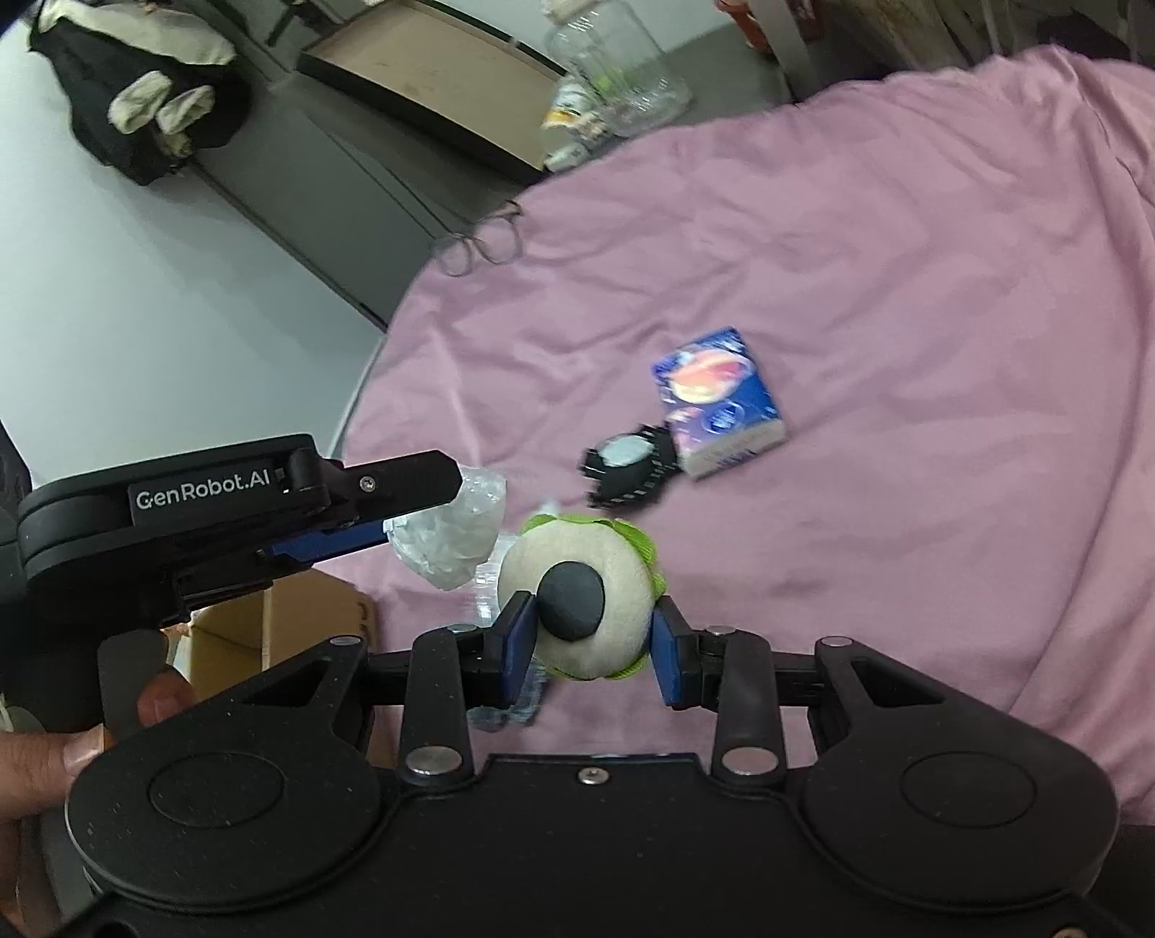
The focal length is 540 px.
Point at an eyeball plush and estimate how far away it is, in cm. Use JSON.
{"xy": [595, 581], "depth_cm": 13.5}
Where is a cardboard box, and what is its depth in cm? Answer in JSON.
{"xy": [242, 636], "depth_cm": 37.6}
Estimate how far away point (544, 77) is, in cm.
76.8
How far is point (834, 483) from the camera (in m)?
0.221
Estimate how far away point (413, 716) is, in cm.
6.6
